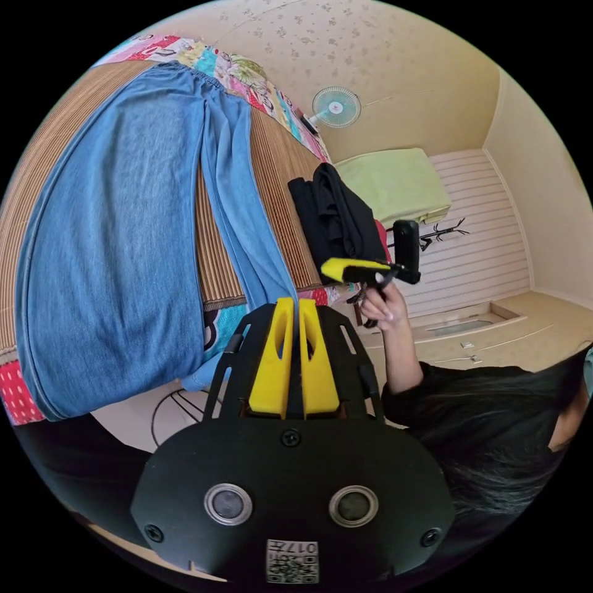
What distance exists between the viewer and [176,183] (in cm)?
19.7

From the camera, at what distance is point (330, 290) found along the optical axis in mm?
600

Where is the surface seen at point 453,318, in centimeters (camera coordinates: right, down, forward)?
(234.1, 24.5, 199.1)

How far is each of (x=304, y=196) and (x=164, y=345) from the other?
1.793 feet

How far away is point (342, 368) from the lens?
0.076 metres

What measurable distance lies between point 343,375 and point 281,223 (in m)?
0.441

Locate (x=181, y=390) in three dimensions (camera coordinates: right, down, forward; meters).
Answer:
(-0.535, 0.407, 0.637)

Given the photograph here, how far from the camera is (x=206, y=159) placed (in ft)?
0.789

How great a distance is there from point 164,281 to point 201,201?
16.3 cm

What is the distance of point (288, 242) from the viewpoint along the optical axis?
44.3 cm

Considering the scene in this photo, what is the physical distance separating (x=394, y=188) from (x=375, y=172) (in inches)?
12.74

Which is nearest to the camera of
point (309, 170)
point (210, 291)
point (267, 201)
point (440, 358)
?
point (210, 291)

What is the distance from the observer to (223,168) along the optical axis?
25.3 cm

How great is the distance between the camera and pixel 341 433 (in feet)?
0.153

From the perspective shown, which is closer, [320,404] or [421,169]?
[320,404]

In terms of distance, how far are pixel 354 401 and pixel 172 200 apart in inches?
12.21

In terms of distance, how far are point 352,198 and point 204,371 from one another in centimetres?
59.4

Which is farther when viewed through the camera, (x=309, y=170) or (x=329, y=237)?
(x=309, y=170)

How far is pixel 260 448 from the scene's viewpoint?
0.042 meters

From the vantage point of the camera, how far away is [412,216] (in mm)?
1720

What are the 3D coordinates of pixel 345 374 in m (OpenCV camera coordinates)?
(0.022, 0.032, 0.073)

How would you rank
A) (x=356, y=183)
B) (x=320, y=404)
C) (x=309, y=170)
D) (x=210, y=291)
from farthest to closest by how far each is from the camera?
(x=356, y=183) > (x=309, y=170) > (x=210, y=291) > (x=320, y=404)
